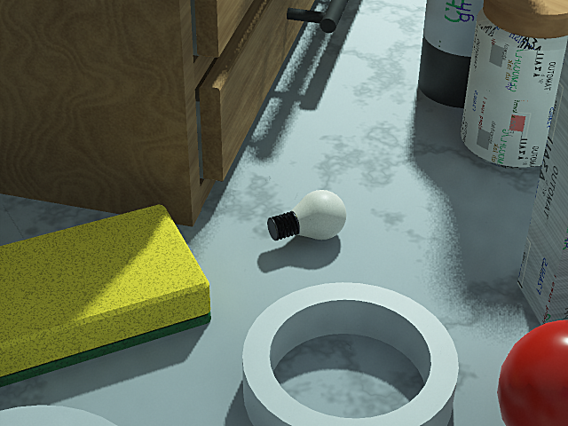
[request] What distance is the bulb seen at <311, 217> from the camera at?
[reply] around 565mm
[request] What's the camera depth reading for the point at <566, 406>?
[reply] around 422mm
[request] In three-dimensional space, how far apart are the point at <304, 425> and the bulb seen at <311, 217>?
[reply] around 149mm
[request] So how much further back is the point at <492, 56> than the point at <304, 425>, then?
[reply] around 149mm
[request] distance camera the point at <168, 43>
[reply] around 518mm
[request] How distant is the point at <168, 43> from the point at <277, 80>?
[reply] around 208mm
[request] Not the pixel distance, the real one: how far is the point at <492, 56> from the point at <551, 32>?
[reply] around 37mm
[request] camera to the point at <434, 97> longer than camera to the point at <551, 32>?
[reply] yep
